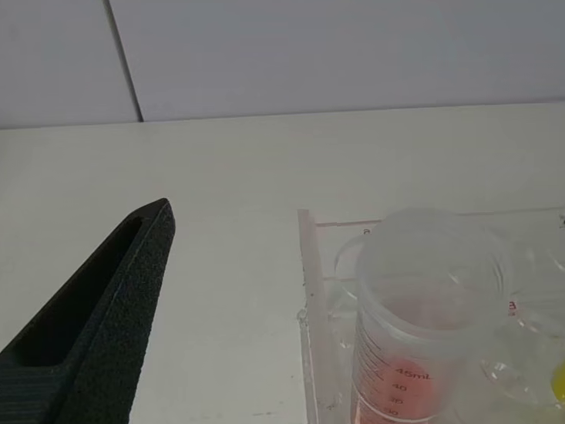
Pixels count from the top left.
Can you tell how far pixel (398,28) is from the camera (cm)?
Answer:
32.0 cm
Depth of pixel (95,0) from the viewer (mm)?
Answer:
301 mm
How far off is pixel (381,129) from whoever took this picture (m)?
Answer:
0.344 m
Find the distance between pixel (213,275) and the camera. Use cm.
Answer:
26.1 cm
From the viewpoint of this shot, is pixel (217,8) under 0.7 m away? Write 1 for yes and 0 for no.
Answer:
1
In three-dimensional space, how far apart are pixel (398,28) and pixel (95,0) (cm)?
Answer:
18.3 cm
